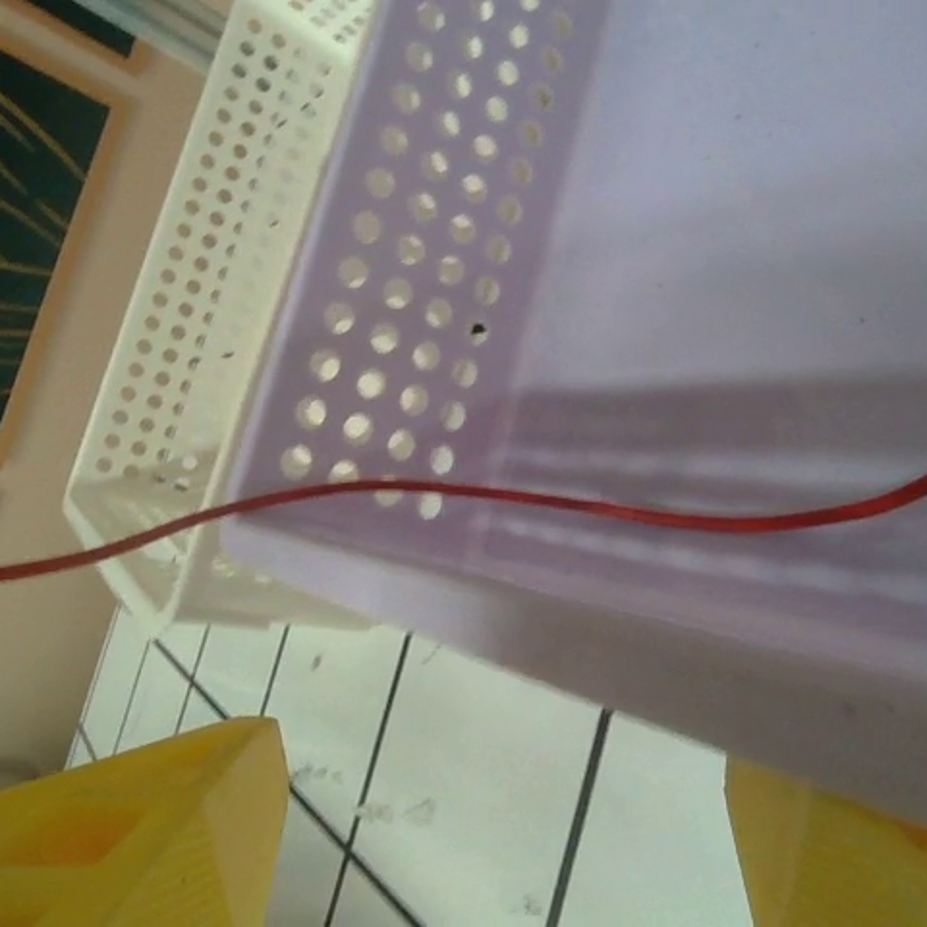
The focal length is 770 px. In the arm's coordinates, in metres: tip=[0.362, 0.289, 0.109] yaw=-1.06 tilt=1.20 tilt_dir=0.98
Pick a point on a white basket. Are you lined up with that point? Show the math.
White basket: at (151, 462)
Spot straight below the gripper: (870, 802)
Offset right in the image ≈ -0.360 m
Offset up in the image ≈ 0.219 m
Image right, in the arm's axes = (cos(yaw), sin(yaw)) = (cos(-1.06), sin(-1.06)) = (0.489, -0.872)
Image up, in the arm's axes = (-sin(yaw), cos(yaw)) = (0.872, 0.489)
Move = offset right * image right + offset up * image up = -0.360 * (0.489, -0.872) + 0.219 * (0.872, 0.489) = (0.015, 0.421) m
New position = tip + move = (0.362, 0.289) + (0.015, 0.421) = (0.377, 0.710) m
Distance to move = sqrt(0.015^2 + 0.421^2) = 0.421 m
Lined up (within 0.02 m)? 0.421 >= 0.02, so no
